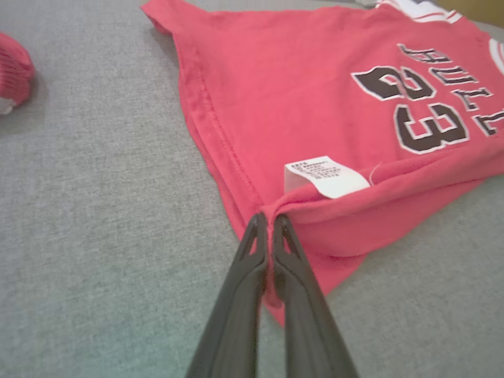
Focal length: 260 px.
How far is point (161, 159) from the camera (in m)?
0.143
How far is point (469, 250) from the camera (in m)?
0.164
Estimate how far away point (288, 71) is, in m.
0.196
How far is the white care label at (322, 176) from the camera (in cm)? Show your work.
True size ≈ 3.9 cm
Edges: (284, 171), (367, 182)
Size in the image = √((367 - 284)² + (182 - 171)²) = 84 px
Depth = focal length · true size / size in the image = 260 · 3.9 / 84 = 12.1 cm
